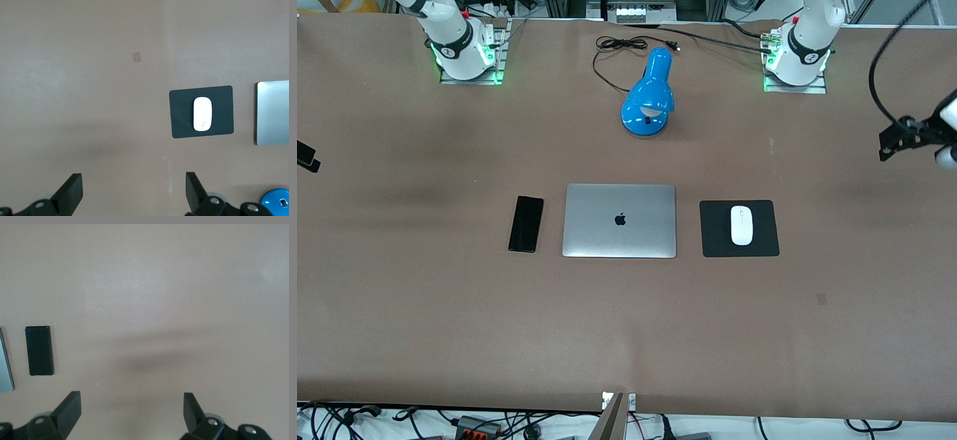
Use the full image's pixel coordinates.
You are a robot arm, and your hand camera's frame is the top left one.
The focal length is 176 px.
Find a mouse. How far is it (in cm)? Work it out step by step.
Location: (202, 114)
Edges: (202, 96), (202, 131)
Apparent size = 131 - 96 = 35 px
Actual size ≈ 11.3 cm
Distance from the camera = focal length × actual size / apparent size = 176 × 11.3 / 35 = 56.8 cm
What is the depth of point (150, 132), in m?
0.59
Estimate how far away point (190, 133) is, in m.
0.59
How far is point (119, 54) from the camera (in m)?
0.56
